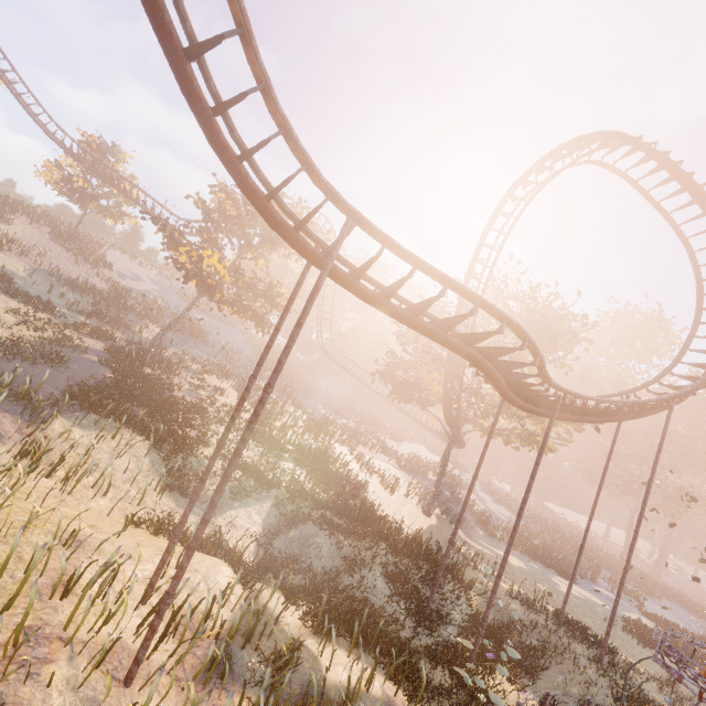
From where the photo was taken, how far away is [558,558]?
106ft

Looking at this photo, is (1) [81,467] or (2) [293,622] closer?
(2) [293,622]

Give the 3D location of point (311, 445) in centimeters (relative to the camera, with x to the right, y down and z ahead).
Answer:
(-307, 685, 2623)

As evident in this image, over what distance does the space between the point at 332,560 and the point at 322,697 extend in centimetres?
625

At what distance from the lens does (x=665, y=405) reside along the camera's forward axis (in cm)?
1627

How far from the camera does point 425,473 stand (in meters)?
37.5

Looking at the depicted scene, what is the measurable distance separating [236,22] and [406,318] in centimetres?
634

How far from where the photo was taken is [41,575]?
22.7ft

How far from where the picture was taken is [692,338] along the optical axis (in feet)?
61.6

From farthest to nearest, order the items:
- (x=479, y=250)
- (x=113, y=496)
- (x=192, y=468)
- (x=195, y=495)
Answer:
(x=479, y=250) > (x=192, y=468) > (x=113, y=496) > (x=195, y=495)

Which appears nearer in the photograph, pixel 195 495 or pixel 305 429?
pixel 195 495

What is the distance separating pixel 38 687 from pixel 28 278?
102 feet

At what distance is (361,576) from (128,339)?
79.0 ft

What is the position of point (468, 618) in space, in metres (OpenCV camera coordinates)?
(4.64, 10.67, 14.20)

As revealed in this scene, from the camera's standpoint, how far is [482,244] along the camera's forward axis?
19.2 metres

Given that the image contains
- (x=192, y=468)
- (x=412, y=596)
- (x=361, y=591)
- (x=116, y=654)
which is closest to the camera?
(x=116, y=654)

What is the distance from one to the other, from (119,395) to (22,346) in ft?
16.4

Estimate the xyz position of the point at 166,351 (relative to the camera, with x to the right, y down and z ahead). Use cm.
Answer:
(-1480, -13, 2794)

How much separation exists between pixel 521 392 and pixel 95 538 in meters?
13.2

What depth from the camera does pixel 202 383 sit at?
1077 inches

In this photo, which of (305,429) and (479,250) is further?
(305,429)

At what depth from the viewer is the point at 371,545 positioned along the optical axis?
48.6 ft

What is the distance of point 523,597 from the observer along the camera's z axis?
1778 centimetres
